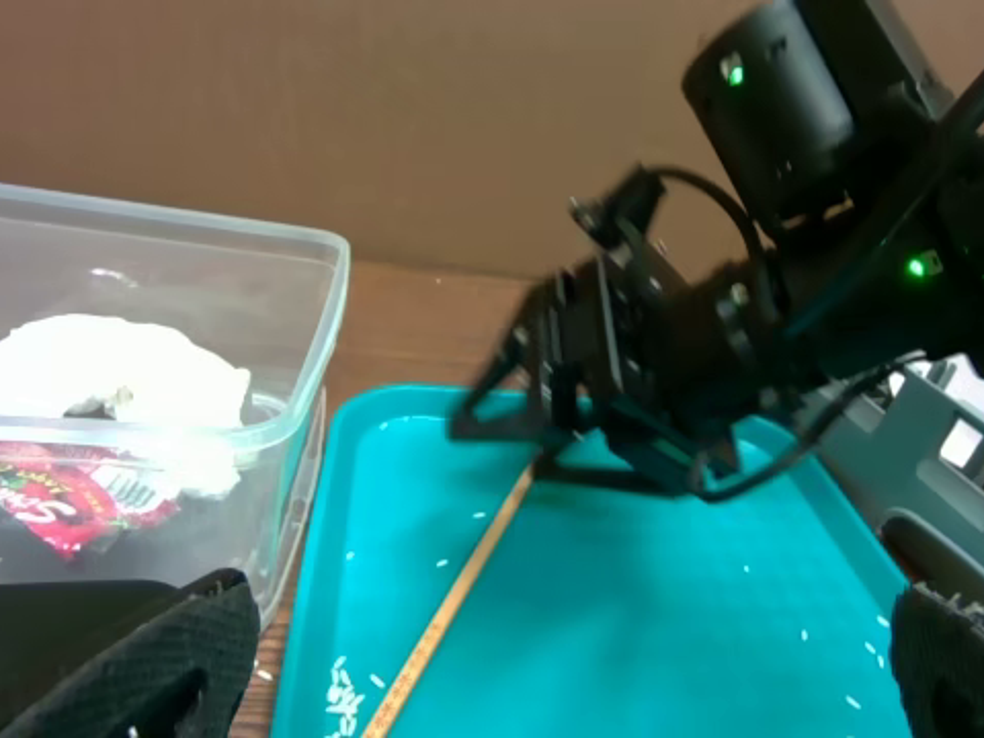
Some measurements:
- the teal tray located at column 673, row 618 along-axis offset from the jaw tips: 16.0 cm
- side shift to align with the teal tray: Right: 4.5 cm
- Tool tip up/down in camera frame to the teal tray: Down
